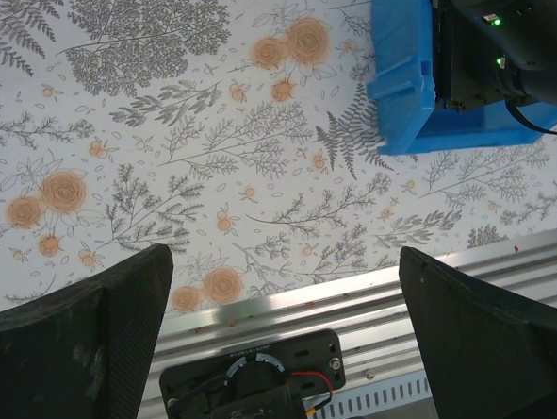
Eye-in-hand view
For the bin at 402,83 and the near-edge rail at 360,300, which is farther from the camera? Reply in plain English. -> Comparing how far the bin at 402,83 and the near-edge rail at 360,300 are from the camera, the farther is the near-edge rail.
How far away from the viewer does point 52,240 sit? No need to be exact. Reply in plain English. -> From the viewpoint of this photo, point 52,240 is 36 cm away.
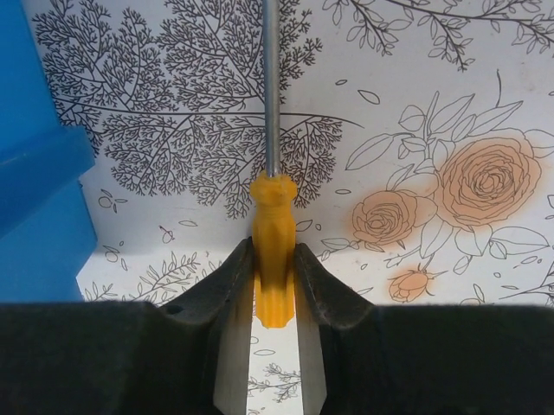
For point 135,265 and the screwdriver at 274,251, which is farther from the camera? Reply in plain English. -> Comparing how far point 135,265 and the screwdriver at 274,251 are from the camera, the farther is point 135,265.
How far away from the viewer does point 106,73 sit? No need to be exact. Reply in plain English. -> From the viewpoint of this photo, point 106,73 is 12 cm away.
